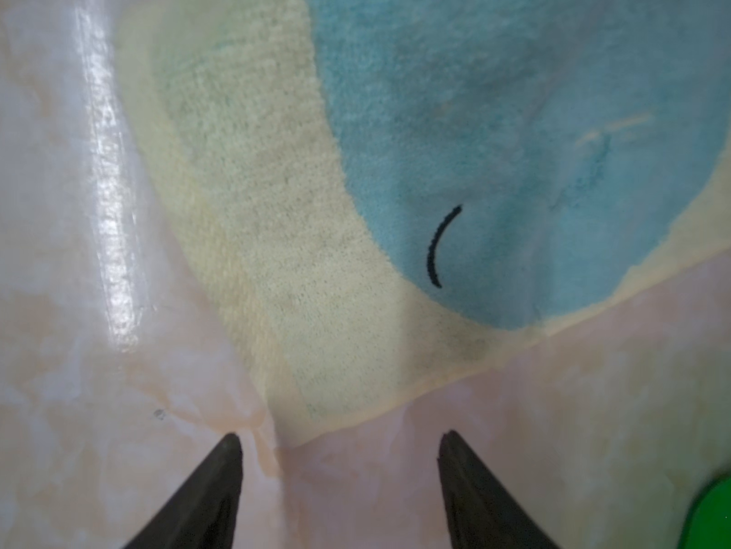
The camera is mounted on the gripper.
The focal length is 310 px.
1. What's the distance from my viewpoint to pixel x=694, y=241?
Roughly 16.2 cm from the viewpoint.
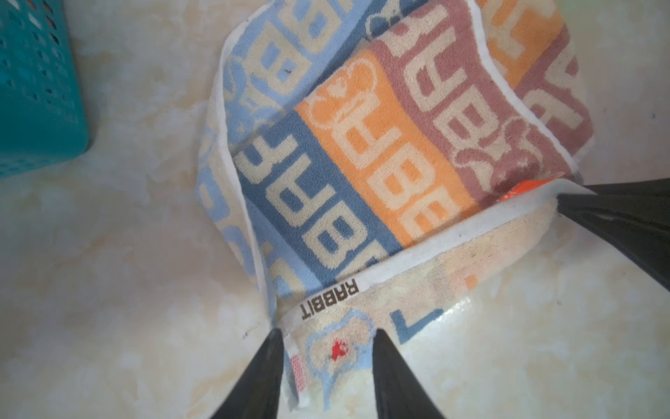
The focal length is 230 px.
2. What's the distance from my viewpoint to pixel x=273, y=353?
Roughly 8.0 cm from the viewpoint.
